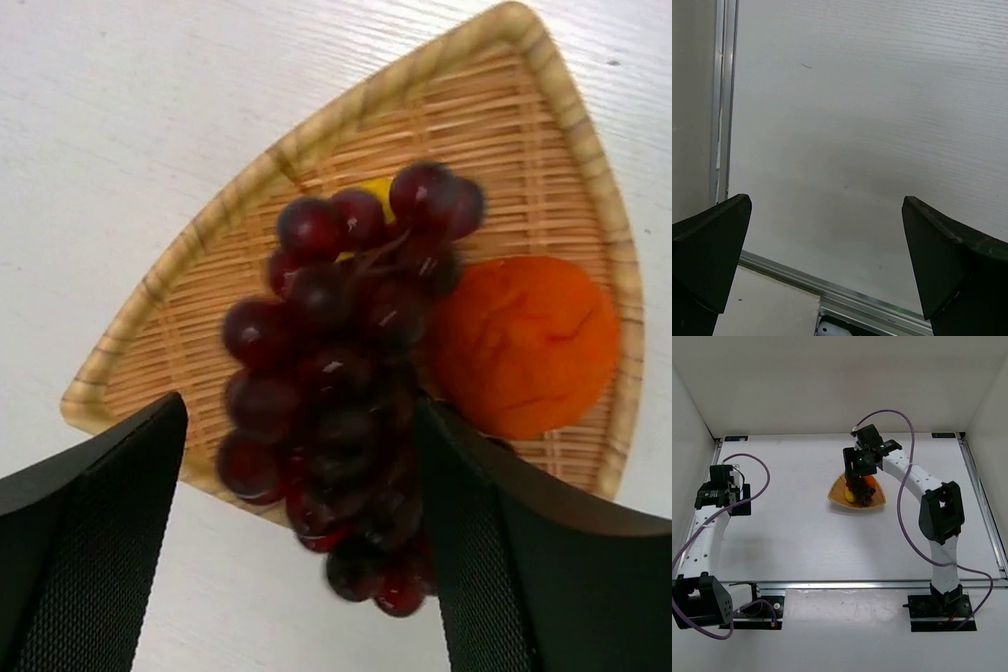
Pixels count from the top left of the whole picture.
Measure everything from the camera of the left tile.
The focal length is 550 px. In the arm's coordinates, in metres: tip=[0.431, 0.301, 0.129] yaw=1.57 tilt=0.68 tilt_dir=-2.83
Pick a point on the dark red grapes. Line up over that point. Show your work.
Dark red grapes: at (336, 350)
Going straight down, the gripper lands at: (297, 405)
Gap right in the image ~ 0.009 m
Gap up in the image ~ 0.015 m
Image right, in the arm's axes = (cos(yaw), sin(yaw)) = (cos(1.57), sin(1.57)) = (0.001, 1.000)
Image up, in the arm's axes = (-sin(yaw), cos(yaw)) = (-1.000, 0.001)
Move = gap right * image right + gap up * image up = 0.009 * (0.001, 1.000) + 0.015 * (-1.000, 0.001) = (-0.015, 0.009) m
New position = tip + move = (0.431, 0.301) + (-0.015, 0.009) = (0.416, 0.310) m
Length of the move = sqrt((-0.015)**2 + 0.009**2) = 0.017 m
Lined up to begin with (within 0.02 m)? 0.017 < 0.02, so yes
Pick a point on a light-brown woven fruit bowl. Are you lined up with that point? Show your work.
Light-brown woven fruit bowl: at (194, 268)
Going straight down, the gripper lands at: (297, 405)
Gap right in the image ~ -0.065 m
Gap up in the image ~ 0.028 m
Image right, in the arm's axes = (cos(yaw), sin(yaw)) = (cos(1.57), sin(1.57)) = (0.001, 1.000)
Image up, in the arm's axes = (-sin(yaw), cos(yaw)) = (-1.000, 0.001)
Move = gap right * image right + gap up * image up = -0.065 * (0.001, 1.000) + 0.028 * (-1.000, 0.001) = (-0.028, -0.065) m
New position = tip + move = (0.431, 0.301) + (-0.028, -0.065) = (0.403, 0.236) m
Length of the move = sqrt((-0.028)**2 + (-0.065)**2) = 0.071 m
Lined up (within 0.02 m)? 0.071 >= 0.02, so no
